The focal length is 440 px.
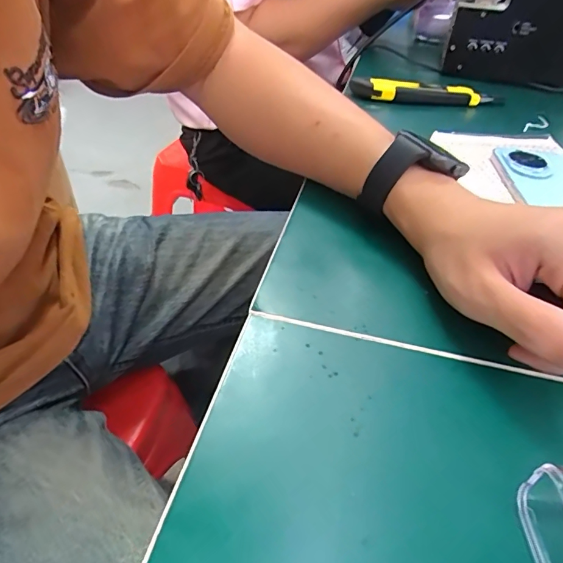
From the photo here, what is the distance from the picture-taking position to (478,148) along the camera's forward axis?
402 mm

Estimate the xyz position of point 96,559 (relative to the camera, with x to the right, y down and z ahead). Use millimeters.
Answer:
(-119, 179, 282)

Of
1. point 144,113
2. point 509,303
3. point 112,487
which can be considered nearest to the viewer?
point 509,303

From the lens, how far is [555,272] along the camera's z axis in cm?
18.4

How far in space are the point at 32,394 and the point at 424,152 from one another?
374mm

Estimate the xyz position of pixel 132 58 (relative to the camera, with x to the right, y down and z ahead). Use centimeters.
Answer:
(-10.9, -16.4, 32.1)

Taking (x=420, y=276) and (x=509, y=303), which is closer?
(x=509, y=303)

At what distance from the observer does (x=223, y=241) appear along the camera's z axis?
52.2cm

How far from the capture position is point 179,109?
800 mm

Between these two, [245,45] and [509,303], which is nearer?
[509,303]

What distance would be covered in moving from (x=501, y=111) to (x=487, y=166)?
167mm

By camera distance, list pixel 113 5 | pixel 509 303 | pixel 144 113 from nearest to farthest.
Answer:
pixel 509 303
pixel 113 5
pixel 144 113

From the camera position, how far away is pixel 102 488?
12.77 inches

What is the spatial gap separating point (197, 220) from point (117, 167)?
4.719 ft

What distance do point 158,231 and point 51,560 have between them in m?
0.33

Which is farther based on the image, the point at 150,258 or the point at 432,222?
the point at 150,258

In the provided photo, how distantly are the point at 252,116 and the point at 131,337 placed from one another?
28.2cm

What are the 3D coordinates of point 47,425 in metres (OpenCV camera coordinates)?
(-0.192, 0.119, 0.360)

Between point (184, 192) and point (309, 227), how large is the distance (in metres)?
0.77

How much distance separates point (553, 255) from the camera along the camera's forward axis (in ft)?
0.60

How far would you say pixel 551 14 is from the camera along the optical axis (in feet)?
1.93

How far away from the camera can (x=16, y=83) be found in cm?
26.7

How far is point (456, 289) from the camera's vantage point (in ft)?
0.69
